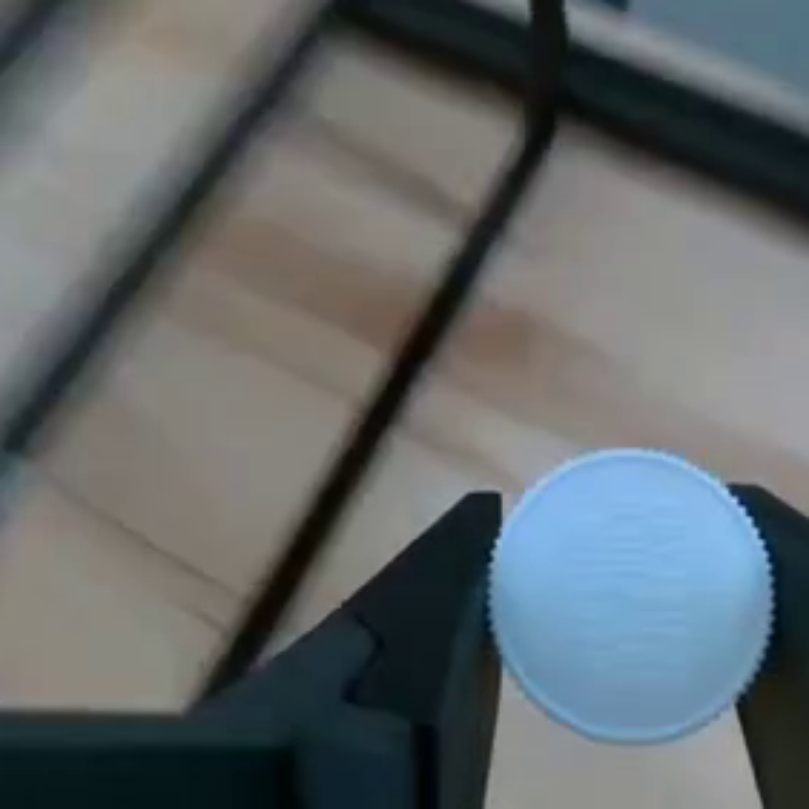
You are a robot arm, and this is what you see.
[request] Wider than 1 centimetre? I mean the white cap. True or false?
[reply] true
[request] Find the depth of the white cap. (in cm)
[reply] The camera is 8 centimetres from the white cap.
